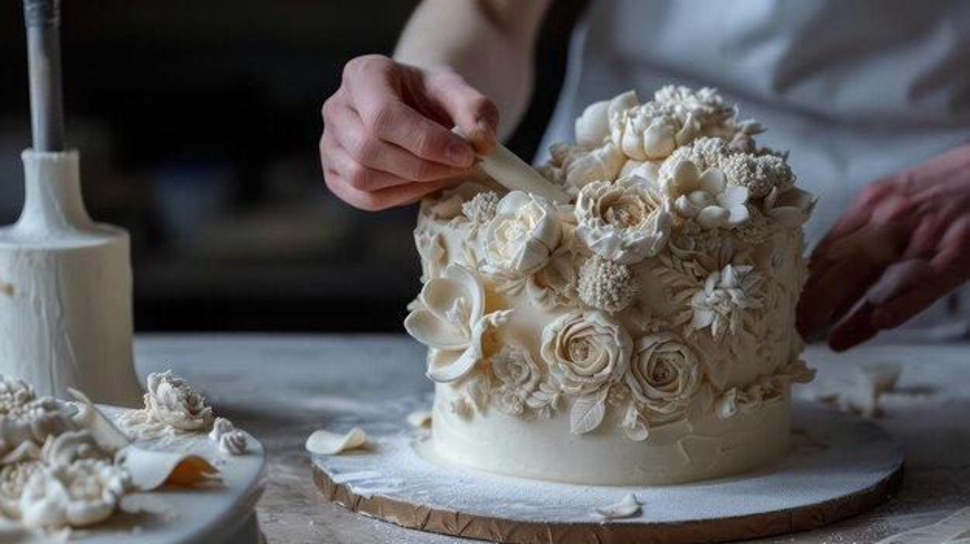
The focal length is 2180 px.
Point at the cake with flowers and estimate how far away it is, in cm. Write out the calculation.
Position in the image: (619, 301)
Endpoints: (433, 450), (789, 168)
Size in pixels = √((789 - 433)² + (450 - 168)²) = 454 px
Real size ≈ 24.3 cm
Depth = focal length · real size / size in pixels = 2180 · 24.3 / 454 = 116.7 cm
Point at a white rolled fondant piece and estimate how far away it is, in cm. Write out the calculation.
Position in the image: (516, 174)
Endpoints: (451, 129), (567, 202)
Size in pixels = √((567 - 451)² + (202 - 129)²) = 137 px
Real size ≈ 7.5 cm
Depth = focal length · real size / size in pixels = 2180 · 7.5 / 137 = 119.3 cm
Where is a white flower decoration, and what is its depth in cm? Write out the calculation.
Position in the image: (453, 323)
Endpoints: (447, 382), (457, 265)
Size in pixels = √((457 - 447)² + (382 - 265)²) = 117 px
Real size ≈ 6.3 cm
Depth = focal length · real size / size in pixels = 2180 · 6.3 / 117 = 117.4 cm
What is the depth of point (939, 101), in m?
1.577
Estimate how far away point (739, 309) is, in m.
1.164
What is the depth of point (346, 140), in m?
1.226
